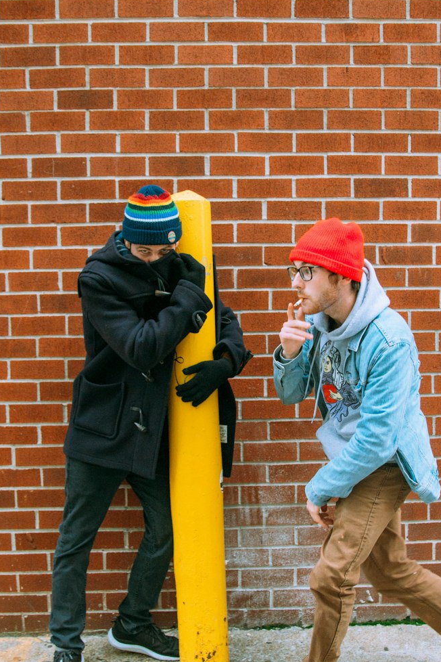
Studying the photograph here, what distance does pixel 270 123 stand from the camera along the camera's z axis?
3.58 m

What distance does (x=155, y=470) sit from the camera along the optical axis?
10.4ft

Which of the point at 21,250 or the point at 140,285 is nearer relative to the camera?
the point at 140,285

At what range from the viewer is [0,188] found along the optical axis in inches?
141

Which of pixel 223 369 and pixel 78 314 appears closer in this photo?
pixel 223 369

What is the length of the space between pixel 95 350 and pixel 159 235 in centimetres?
57

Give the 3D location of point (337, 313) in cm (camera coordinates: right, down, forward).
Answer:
(42, -6, 282)

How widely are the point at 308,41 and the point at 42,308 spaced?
66.6 inches

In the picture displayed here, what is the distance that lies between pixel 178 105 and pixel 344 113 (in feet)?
2.46

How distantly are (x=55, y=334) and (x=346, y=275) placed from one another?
4.90 feet

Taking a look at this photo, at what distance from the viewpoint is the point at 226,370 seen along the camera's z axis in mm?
3003

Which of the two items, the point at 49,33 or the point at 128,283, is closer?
the point at 128,283

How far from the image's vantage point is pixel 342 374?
288 cm

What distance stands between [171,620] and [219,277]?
5.32 ft

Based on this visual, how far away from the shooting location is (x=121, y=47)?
3.56 metres

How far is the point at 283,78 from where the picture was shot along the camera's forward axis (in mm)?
3576

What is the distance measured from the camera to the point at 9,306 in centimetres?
360

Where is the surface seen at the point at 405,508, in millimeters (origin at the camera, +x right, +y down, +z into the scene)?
(882, 843, 3651)

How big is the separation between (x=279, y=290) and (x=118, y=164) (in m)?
0.91

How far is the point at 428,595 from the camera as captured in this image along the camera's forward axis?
303 cm

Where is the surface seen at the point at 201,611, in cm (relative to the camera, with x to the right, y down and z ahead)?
(-8, 111, 303)
